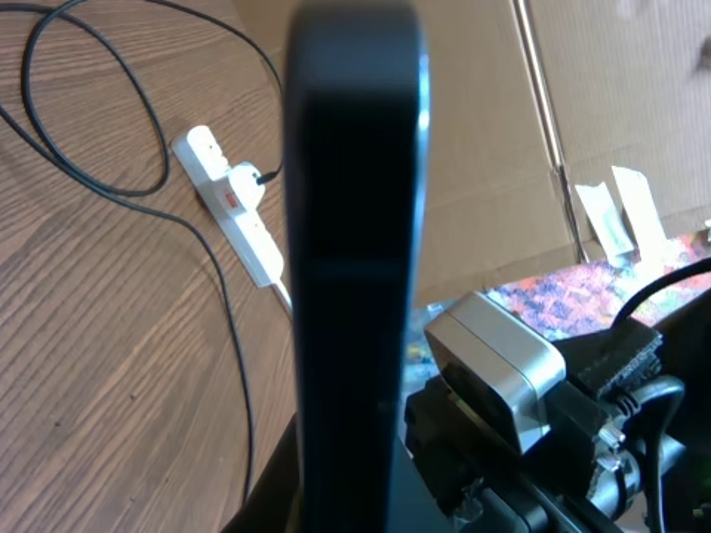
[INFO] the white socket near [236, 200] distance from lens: 533mm
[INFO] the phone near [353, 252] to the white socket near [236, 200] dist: 509mm
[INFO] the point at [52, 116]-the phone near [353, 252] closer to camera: the phone near [353, 252]
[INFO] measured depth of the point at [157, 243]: 459mm
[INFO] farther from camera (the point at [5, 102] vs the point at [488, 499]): the point at [5, 102]
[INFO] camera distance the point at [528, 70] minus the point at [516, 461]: 632mm
